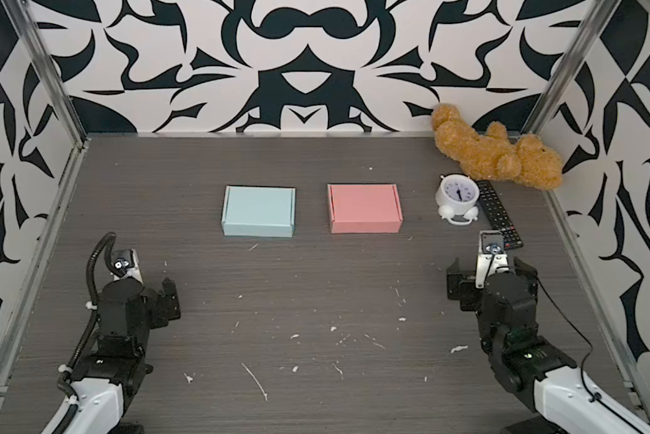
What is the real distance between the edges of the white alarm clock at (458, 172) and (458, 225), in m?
0.126
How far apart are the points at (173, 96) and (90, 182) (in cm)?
29.9
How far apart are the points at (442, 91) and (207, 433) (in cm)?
93.6
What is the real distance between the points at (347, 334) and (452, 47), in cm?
68.5
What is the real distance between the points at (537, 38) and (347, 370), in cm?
83.6
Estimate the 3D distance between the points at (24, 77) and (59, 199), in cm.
30.0
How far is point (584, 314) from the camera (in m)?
0.964
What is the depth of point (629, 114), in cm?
93.9
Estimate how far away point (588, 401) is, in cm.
55.0
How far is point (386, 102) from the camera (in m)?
1.223
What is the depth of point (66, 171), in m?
1.232
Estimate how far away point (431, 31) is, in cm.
106.7
